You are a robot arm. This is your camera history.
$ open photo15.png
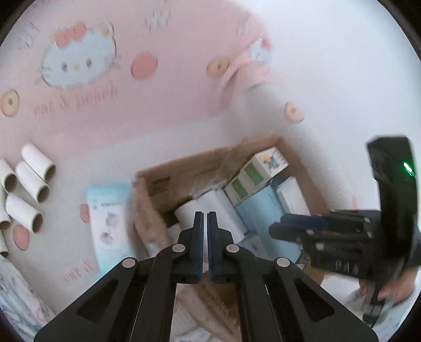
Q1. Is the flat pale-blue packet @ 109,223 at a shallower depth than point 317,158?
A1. yes

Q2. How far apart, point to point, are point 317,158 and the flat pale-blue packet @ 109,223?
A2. 0.41 m

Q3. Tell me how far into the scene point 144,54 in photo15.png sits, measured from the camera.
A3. 0.28 m

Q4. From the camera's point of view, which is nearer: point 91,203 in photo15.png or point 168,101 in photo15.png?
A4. point 91,203 in photo15.png

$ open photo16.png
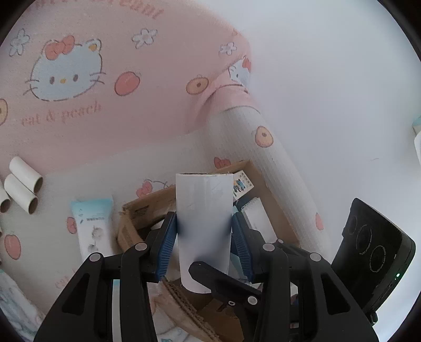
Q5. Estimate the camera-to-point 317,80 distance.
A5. 0.35 m

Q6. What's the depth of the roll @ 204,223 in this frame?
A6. 0.11 m

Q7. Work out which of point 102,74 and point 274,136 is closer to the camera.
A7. point 102,74

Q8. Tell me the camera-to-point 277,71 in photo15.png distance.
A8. 0.36 m

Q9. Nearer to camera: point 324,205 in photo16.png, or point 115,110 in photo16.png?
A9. point 115,110 in photo16.png

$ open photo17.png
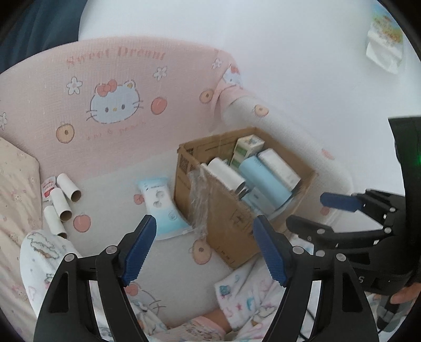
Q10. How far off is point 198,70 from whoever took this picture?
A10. 0.56 m

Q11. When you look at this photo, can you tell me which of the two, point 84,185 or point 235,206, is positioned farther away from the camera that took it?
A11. point 84,185

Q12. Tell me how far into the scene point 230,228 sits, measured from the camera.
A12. 0.28 m

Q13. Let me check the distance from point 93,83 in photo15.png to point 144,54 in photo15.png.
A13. 0.13 m

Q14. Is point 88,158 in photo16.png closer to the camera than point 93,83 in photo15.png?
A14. no

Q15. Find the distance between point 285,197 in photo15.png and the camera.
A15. 0.26 m

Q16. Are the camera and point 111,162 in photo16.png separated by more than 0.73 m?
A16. no

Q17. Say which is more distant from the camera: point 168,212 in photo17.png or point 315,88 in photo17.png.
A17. point 315,88 in photo17.png

